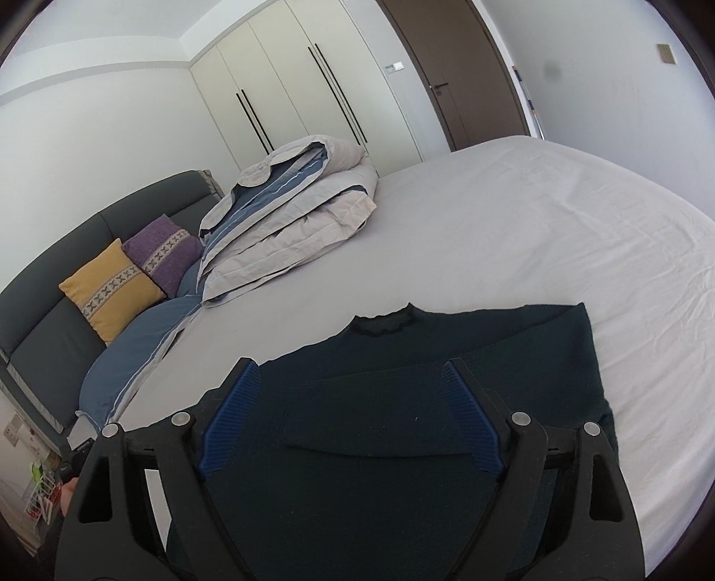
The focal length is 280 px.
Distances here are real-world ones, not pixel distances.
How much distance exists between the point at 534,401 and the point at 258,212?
2.866 feet

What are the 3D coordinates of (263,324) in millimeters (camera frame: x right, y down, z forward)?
(-199, 88, 620)

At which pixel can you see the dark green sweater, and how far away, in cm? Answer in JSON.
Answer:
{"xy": [402, 402], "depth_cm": 25.9}

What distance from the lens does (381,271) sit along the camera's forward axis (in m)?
0.578

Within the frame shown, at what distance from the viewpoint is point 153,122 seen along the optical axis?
1.684 meters

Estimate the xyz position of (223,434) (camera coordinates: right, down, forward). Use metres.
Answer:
(-0.040, 0.048, 0.073)

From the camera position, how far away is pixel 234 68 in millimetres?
2021

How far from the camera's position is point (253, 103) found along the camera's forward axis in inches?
87.54

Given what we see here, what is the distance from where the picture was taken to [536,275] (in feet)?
1.164

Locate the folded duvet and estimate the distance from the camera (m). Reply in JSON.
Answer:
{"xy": [295, 215], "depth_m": 0.820}

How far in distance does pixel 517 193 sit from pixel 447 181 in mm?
366

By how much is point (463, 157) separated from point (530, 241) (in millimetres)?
927

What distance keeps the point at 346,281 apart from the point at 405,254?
14.3 centimetres

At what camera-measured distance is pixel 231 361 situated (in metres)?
0.542

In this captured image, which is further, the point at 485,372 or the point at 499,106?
the point at 499,106

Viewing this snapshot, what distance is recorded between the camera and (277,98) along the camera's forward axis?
85.90 inches

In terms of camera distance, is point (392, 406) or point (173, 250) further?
point (173, 250)

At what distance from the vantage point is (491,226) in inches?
20.54

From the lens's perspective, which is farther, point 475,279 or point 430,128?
point 430,128
